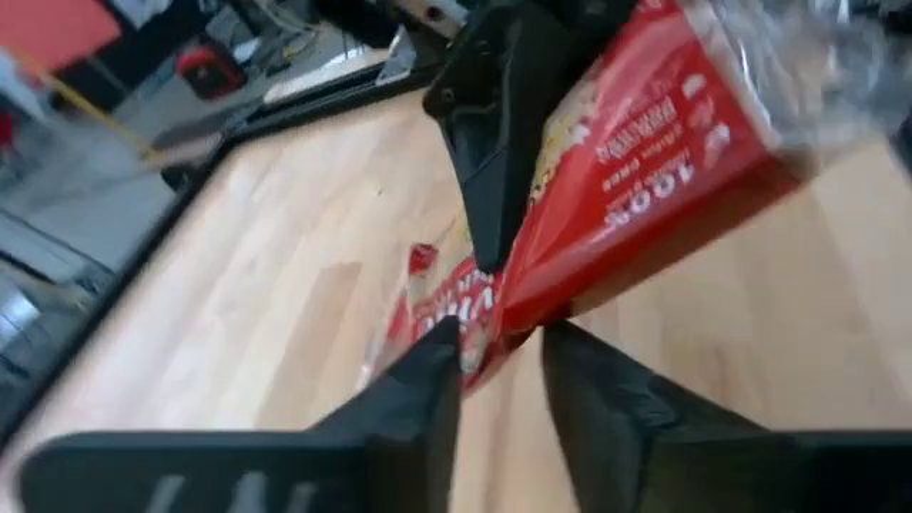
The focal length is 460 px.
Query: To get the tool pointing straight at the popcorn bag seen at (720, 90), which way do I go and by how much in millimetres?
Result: right: 35, up: 56
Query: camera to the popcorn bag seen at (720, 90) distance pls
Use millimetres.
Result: 79
